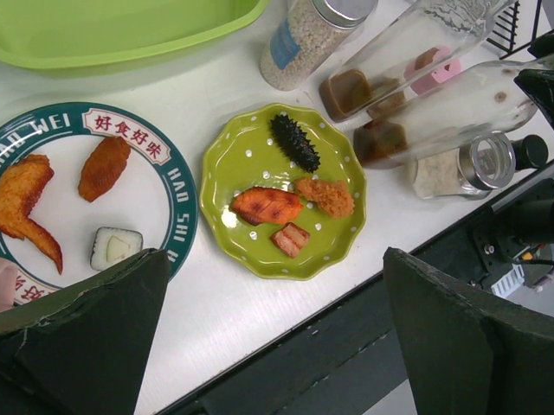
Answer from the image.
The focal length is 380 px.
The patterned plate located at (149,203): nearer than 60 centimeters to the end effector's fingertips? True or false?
True
